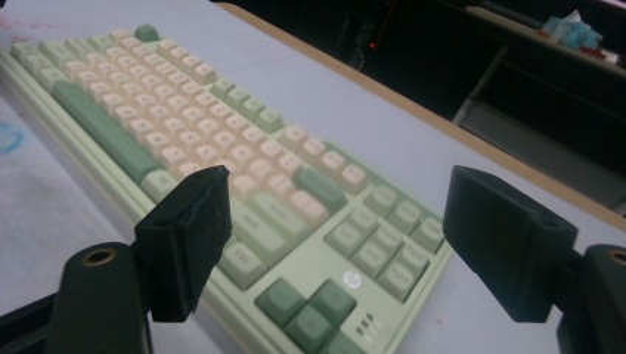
Verify: point [67, 93] has smaller depth from the camera than the arrow keys located at [310, 310].
a: No
b: Yes
a
Tell me the distance from the viewpoint to point [284, 16].
a: 19.8 in
b: 33.6 in
c: 56.8 in
c
Which of point [433, 83] and point [257, 275] is at the front, depth-wise?
a: point [433, 83]
b: point [257, 275]
b
Find the distance between point [228, 267] and the camera.
a: 6.4 in
b: 3.7 in
a
Which is farther out, point [604, 217] or point [112, 92]?
a: point [604, 217]
b: point [112, 92]
a
